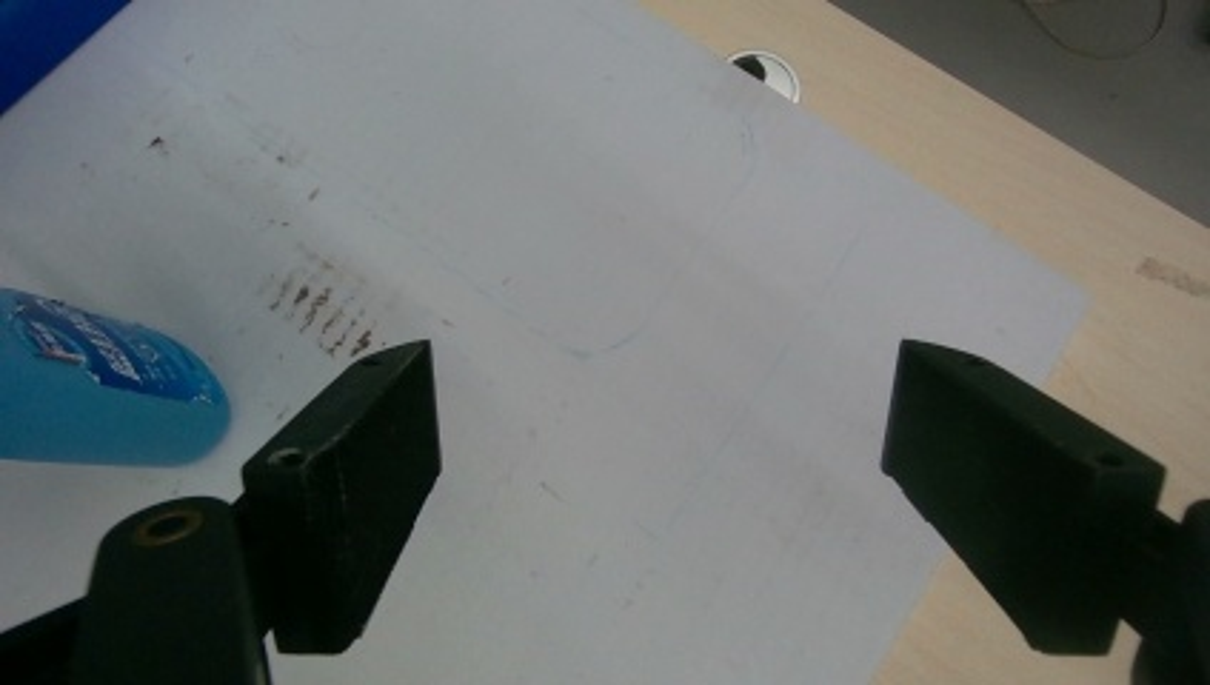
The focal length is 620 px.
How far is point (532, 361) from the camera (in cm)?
33.6
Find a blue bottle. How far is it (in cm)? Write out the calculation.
Position in the image: (112, 395)
Endpoints: (110, 464), (117, 321)
Size in pixels = sqrt((117 - 110)^2 + (464 - 321)^2) = 143 px
True size: about 6.2 cm
Depth = focal length * true size / size in pixels = 620 * 6.2 / 143 = 26.9 cm
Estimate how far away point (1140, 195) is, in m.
0.386
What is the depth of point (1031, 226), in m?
0.377
